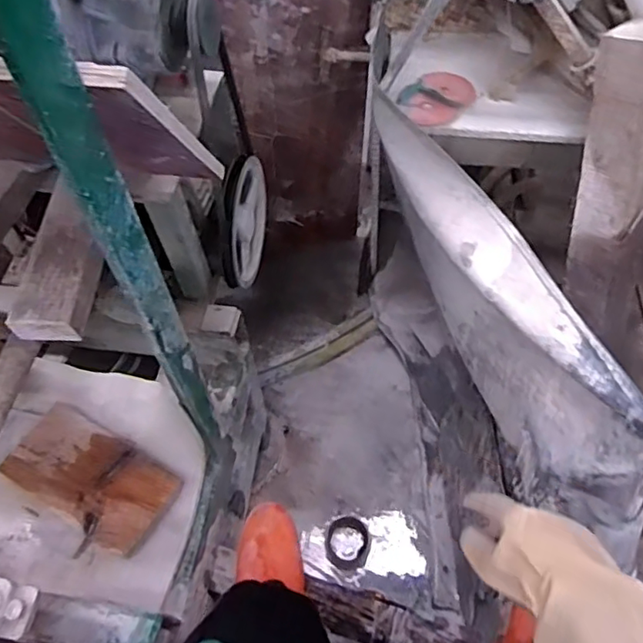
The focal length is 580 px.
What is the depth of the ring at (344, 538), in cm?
115.9
